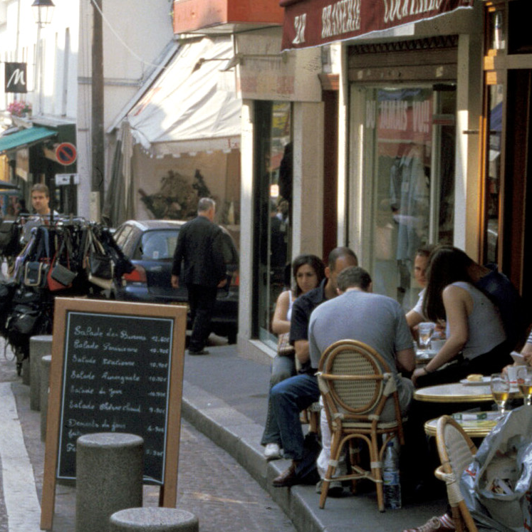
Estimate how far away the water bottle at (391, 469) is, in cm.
831.2
